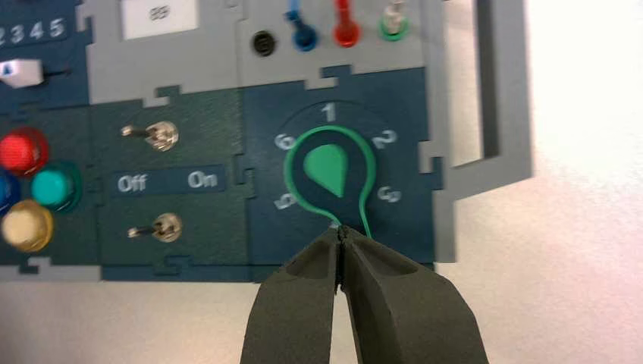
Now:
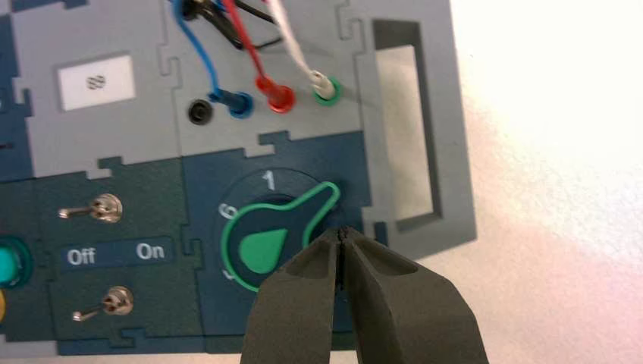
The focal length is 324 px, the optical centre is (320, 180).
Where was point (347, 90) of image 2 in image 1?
[413, 26]
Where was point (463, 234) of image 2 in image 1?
[519, 174]
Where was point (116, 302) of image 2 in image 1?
[164, 228]
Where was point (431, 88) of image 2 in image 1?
[497, 27]
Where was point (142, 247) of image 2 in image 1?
[194, 176]
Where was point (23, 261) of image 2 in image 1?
[74, 186]
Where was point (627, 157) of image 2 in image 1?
out of view
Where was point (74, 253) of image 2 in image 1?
[125, 180]
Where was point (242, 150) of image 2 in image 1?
[303, 82]
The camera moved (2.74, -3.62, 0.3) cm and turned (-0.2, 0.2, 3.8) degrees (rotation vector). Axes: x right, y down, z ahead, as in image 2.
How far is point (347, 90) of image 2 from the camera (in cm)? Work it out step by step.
In image 1: (413, 26)
Lens distortion: small
With the camera's turn undone = (413, 26) rotated by (0.2, -0.2, -3.8) degrees = (401, 19)
Shift in y = 19 − 90 = -71 px
Pixels from centre = 19 − 180 = -161 px
Depth = (focal length × move down − pixels from centre × move ahead) ÷ shift = (324 × (-3.62) − (-161) × 0.3) ÷ (-71) = (-1172.88 − (-48.3)) ÷ (-71) = -1124.58 ÷ (-71) = 15.8 cm
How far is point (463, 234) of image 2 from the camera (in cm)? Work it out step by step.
In image 1: (519, 174)
Lens distortion: small
With the camera's turn undone = (519, 174) rotated by (0.2, -0.2, -3.8) degrees = (517, 160)
Shift in y = 160 − 234 = -74 px
Pixels from centre = 160 − 180 = -20 px
Depth = (focal length × move down − pixels from centre × move ahead) ÷ shift = (324 × (-3.62) − (-20) × 0.3) ÷ (-74) = (-1172.88 − (-6)) ÷ (-74) = -1166.88 ÷ (-74) = 15.8 cm
